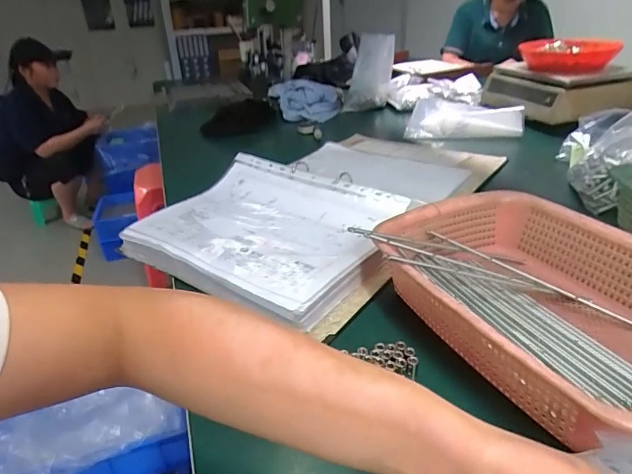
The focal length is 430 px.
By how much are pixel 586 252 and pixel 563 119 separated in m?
0.626

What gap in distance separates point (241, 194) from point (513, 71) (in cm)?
75.1

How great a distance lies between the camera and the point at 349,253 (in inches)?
19.61

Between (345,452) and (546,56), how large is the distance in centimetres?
100.5

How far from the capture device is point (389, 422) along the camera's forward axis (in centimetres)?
20.8

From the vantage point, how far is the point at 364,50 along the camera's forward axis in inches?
48.30

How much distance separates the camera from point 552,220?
18.75 inches

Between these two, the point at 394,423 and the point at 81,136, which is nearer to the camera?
the point at 394,423

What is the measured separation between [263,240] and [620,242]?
0.377 m

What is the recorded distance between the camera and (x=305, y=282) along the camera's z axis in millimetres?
446

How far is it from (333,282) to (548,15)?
165.1cm

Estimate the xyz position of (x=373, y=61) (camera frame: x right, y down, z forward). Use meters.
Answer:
(0.167, -0.510, 1.245)

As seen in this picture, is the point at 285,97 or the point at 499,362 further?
the point at 285,97

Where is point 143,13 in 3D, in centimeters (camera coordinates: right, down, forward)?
(-85.9, -110.9, 209.0)

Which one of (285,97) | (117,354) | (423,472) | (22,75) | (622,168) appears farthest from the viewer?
(22,75)

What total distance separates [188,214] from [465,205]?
0.354 meters

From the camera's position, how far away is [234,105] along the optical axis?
3.527ft

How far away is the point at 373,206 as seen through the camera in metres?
0.572

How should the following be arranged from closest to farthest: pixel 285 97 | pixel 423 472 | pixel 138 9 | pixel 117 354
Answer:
pixel 423 472
pixel 117 354
pixel 285 97
pixel 138 9

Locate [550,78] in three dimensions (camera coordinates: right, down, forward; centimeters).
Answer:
(48.7, -32.9, 90.2)

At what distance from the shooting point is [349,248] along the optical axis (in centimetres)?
51.0

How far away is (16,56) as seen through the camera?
1426 mm

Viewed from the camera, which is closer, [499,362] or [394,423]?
[394,423]
